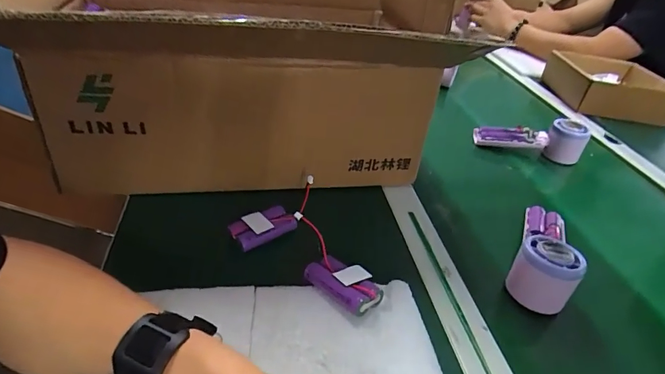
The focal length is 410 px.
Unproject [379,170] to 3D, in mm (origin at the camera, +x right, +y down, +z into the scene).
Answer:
(58, -21, 507)

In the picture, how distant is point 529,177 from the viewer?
677 millimetres

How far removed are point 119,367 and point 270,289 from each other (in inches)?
5.54

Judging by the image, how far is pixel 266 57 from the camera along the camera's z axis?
15.13 inches

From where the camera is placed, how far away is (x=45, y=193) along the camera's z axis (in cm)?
76.1

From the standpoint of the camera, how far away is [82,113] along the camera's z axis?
390 millimetres

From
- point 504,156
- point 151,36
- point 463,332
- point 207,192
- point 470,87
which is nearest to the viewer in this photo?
point 463,332

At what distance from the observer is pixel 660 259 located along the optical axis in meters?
0.657

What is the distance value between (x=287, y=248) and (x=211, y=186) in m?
0.113

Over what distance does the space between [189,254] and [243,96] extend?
21.2 centimetres

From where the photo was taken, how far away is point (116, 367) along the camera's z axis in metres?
0.246

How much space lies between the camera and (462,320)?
0.359 metres

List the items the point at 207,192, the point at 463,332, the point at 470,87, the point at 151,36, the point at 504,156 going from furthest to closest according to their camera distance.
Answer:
the point at 470,87 → the point at 504,156 → the point at 207,192 → the point at 151,36 → the point at 463,332

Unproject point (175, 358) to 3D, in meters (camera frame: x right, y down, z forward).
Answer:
(-0.091, 0.100, 0.239)

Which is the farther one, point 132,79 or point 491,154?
point 491,154

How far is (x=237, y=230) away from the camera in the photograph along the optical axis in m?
0.414

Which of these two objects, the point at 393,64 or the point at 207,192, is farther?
the point at 207,192

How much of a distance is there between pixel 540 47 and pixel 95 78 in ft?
3.590

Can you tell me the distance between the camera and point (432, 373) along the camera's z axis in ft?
1.027

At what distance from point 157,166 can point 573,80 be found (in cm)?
95.8

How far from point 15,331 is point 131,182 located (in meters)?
0.198

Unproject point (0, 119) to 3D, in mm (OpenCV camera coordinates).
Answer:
(-579, -119, 718)

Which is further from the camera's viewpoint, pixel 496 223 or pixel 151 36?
pixel 496 223
